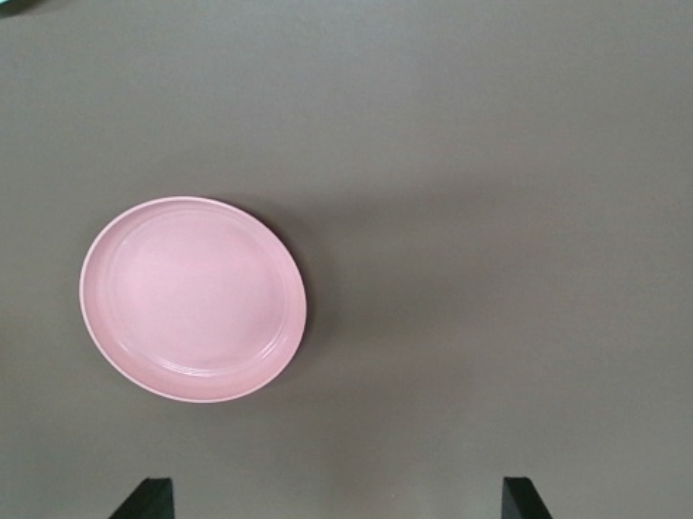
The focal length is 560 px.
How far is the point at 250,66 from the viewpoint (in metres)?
0.46

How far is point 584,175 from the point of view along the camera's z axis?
0.49 metres

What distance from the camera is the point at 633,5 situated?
44.2 cm

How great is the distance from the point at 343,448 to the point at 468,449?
0.436 feet

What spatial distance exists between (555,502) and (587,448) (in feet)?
0.26

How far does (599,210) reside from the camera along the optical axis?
49.5cm

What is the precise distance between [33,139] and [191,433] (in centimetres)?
31.1

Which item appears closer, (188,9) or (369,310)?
(188,9)

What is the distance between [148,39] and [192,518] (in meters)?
0.48

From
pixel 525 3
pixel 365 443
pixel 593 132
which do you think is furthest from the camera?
pixel 365 443

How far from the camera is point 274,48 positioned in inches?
17.88

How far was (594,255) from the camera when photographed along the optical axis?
0.51 m

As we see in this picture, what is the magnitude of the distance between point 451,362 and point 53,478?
43.3 centimetres

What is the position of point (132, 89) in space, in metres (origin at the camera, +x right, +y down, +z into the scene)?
(-0.173, -0.138, 0.464)

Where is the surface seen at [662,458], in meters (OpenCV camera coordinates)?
(0.348, 0.219, 0.584)

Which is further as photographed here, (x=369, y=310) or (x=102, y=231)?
(x=369, y=310)

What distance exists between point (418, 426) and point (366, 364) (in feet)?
0.30

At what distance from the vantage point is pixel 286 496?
0.60 m

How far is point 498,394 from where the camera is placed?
557 mm

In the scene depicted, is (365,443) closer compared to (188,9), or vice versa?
(188,9)

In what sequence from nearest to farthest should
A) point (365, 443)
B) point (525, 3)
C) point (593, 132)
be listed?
point (525, 3) < point (593, 132) < point (365, 443)

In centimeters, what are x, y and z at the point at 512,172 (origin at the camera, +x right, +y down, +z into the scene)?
(14.7, -7.6, 48.5)

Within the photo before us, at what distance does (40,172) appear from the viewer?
486mm
